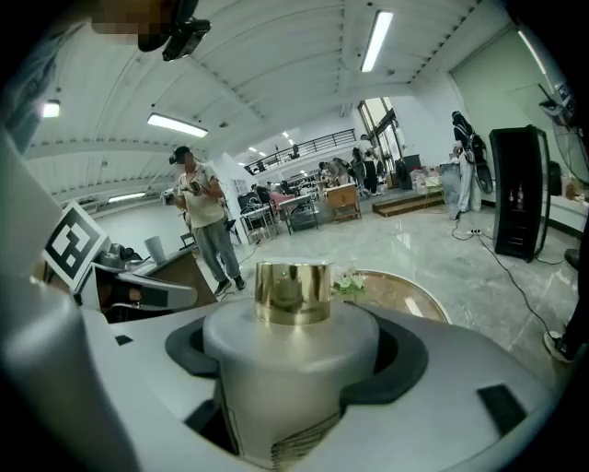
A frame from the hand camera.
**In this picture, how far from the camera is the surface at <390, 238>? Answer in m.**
Approximately 1.56 metres

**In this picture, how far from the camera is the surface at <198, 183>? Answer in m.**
Approximately 1.03 metres

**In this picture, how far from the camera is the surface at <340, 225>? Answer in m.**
Approximately 2.69 metres

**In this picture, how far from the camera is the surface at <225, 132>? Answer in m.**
Approximately 2.63 metres

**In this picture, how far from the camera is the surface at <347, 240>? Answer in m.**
Approximately 1.95 metres

